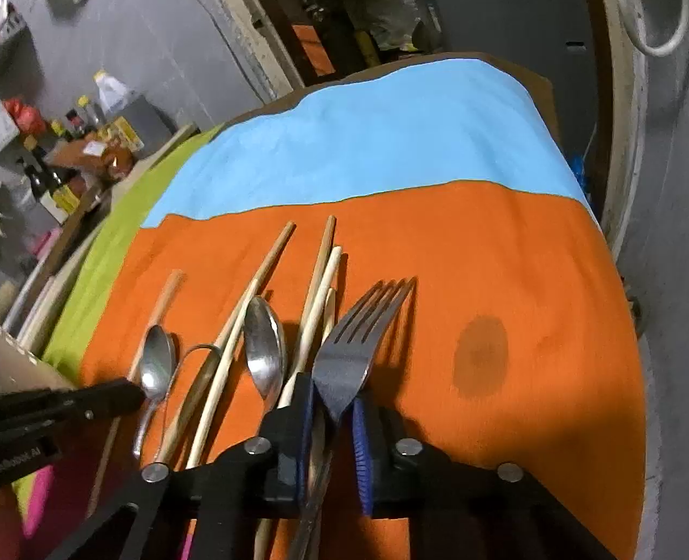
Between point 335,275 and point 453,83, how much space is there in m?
0.19

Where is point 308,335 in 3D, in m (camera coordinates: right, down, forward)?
(-0.015, 0.024, 0.141)

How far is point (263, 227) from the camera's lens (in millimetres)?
209

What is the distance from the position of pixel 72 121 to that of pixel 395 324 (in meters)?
0.98

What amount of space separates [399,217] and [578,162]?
1054 millimetres

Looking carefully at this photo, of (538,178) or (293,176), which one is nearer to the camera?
(538,178)

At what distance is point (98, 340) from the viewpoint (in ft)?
0.72

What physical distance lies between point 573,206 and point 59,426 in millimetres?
274

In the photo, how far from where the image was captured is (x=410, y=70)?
26.2 cm

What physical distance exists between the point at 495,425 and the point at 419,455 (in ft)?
0.12

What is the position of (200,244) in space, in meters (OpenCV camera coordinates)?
(-0.106, -0.027, 0.229)

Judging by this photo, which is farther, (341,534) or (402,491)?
(341,534)

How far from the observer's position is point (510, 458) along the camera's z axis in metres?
0.08

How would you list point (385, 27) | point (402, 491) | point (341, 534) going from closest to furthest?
point (402, 491) → point (341, 534) → point (385, 27)

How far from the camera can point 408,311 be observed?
0.439ft

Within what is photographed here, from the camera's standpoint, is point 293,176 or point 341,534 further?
point 293,176

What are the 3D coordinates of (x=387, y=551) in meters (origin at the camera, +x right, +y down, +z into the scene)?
(0.015, 0.085, 0.079)

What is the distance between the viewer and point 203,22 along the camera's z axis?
0.46 metres

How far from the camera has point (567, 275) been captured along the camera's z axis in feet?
0.36

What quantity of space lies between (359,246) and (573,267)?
10.2 cm

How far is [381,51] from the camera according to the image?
4.620ft

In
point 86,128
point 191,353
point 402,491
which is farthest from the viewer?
point 86,128

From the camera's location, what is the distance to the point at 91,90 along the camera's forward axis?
22.22 inches
